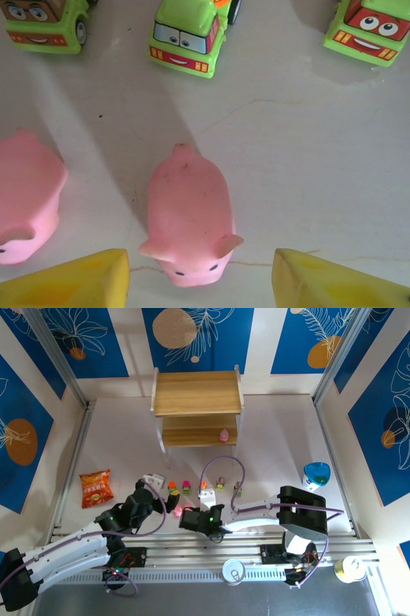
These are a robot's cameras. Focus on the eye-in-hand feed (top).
Which has more distance from the camera: the pink pig @ <188, 218> or the spot at <60, 78>?
Answer: The spot at <60, 78> sits farther back.
In this image, is the spot at <401, 52> over 300 millimetres away from the camera? (yes/no)
Answer: No
depth check: the spot at <377, 76> vs the spot at <27, 186>, which is farther
Answer: My answer is the spot at <377, 76>.
Is it the spot at <240, 8> or the spot at <355, 12> that's closer to the camera?
Answer: Going with the spot at <355, 12>.
What depth does the camera see the spot at <392, 154> at?
Answer: Somewhere near 127 millimetres.
Measure the spot at <355, 12> to the pink pig @ <188, 218>, straight line.
Answer: Roughly 97 millimetres.
Let me check the distance from the spot at <60, 78> to the spot at <392, 154>.
Answer: About 146 millimetres apart.
Please determine how far apart the spot at <240, 8> and the spot at <27, 186> are.
Answer: About 116 millimetres, straight-line.
